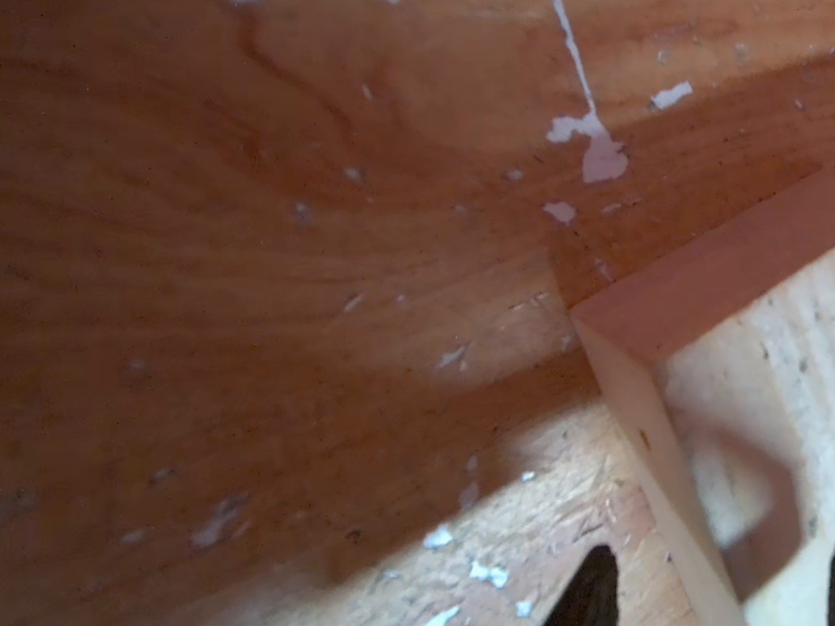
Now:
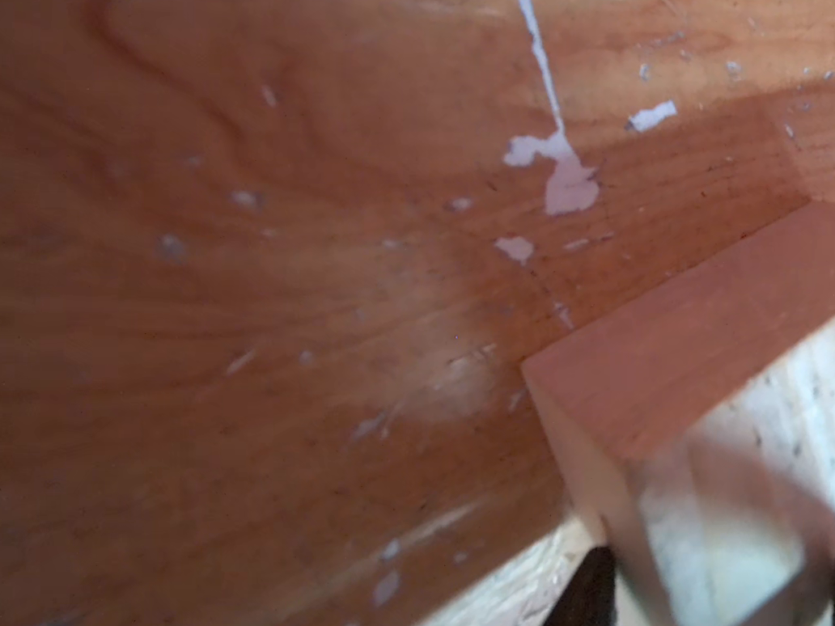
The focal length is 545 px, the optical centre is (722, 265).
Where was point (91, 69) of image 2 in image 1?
[246, 78]
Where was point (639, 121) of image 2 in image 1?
[660, 100]
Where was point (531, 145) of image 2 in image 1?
[569, 125]
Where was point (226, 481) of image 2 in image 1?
[347, 397]
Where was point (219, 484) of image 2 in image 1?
[342, 399]
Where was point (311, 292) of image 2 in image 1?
[403, 247]
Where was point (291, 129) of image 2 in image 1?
[383, 118]
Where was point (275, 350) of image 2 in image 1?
[378, 294]
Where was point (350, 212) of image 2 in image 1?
[429, 183]
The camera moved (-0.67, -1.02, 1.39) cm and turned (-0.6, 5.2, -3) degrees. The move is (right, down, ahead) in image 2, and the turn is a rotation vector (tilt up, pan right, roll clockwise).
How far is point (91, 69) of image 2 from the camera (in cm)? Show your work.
Match in image 1: (246, 78)
Lens distortion: small, but non-square pixels can throw off triangulation
Estimated depth ≈ 5.9 cm
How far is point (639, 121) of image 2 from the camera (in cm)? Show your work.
Match in image 1: (660, 100)
Lens distortion: small, but non-square pixels can throw off triangulation
Estimated depth ≈ 10.2 cm
